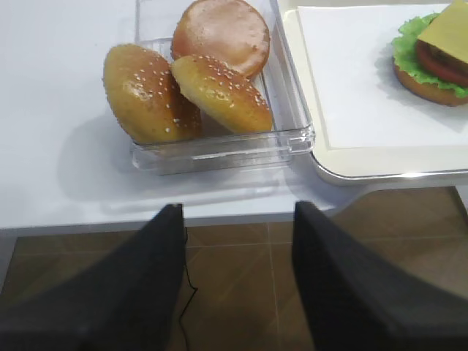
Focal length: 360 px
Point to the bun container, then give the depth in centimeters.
x=219, y=150, 25.0 centimeters

